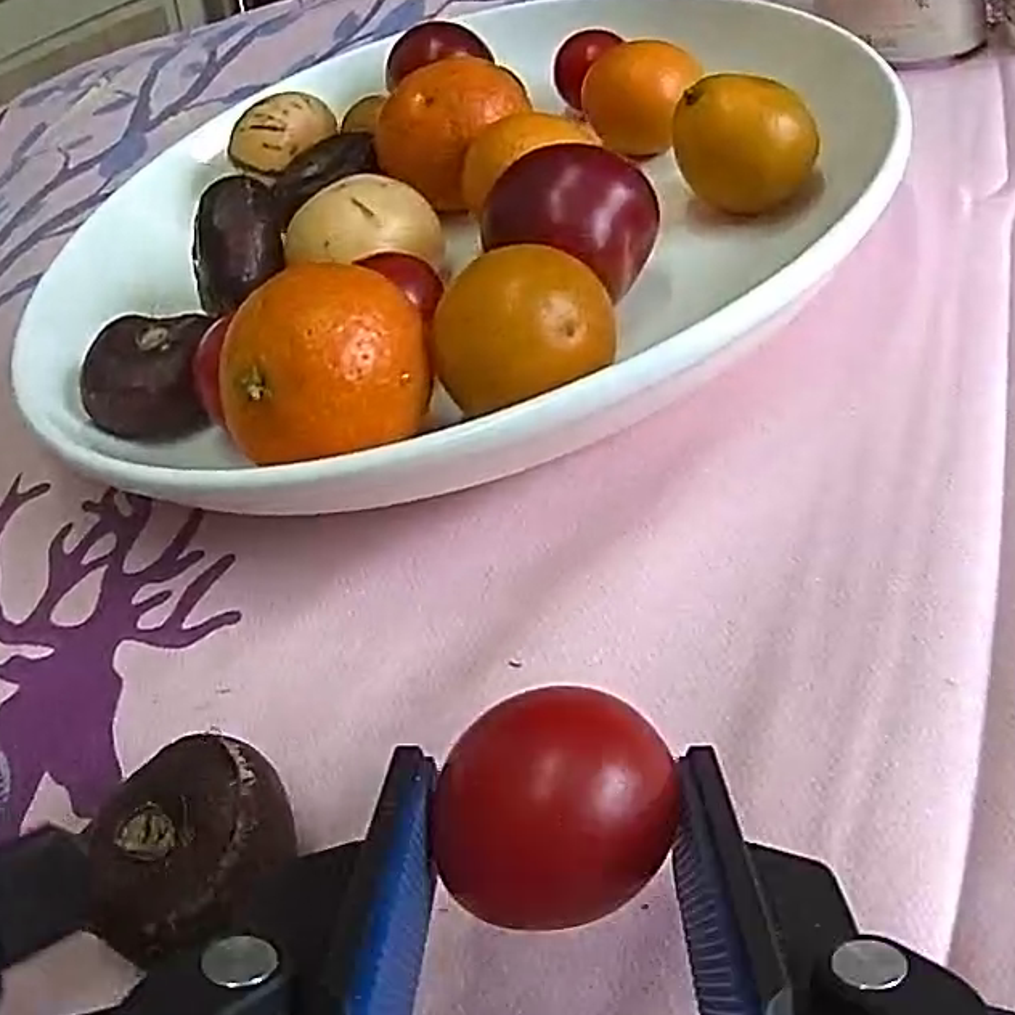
Input: Nearer to camera: the red tomato near (x=554, y=798), or the white plate? Answer in a sentence.
Output: The red tomato is closest.
